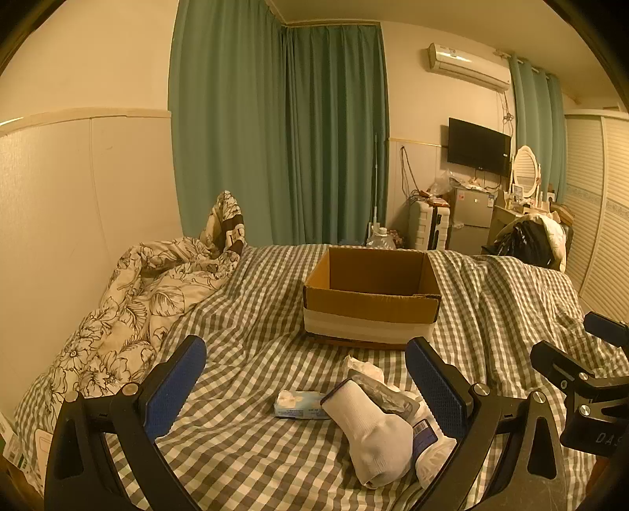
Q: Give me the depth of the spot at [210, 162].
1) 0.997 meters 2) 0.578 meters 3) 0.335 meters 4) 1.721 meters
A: 1
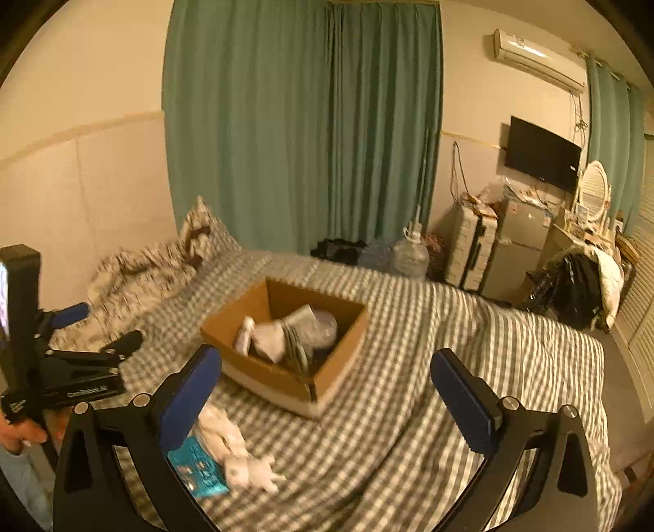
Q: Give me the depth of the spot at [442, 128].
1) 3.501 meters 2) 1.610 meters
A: 2
